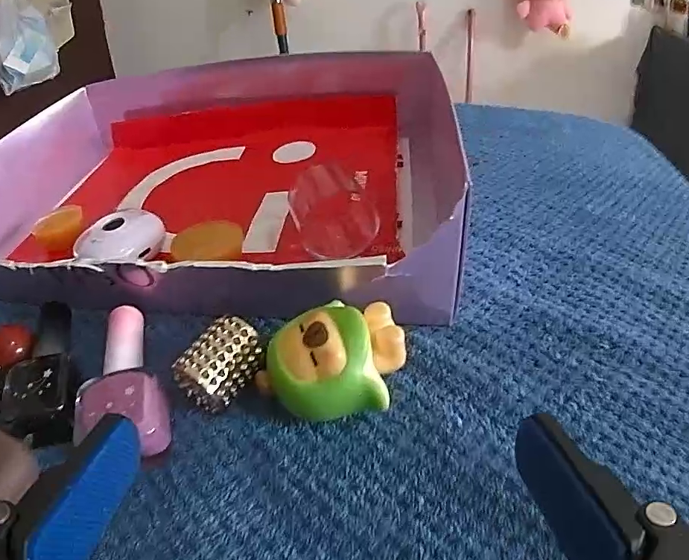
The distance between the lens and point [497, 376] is 17 cm.
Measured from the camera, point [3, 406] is 14 cm away.
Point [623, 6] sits 106 cm from the camera.
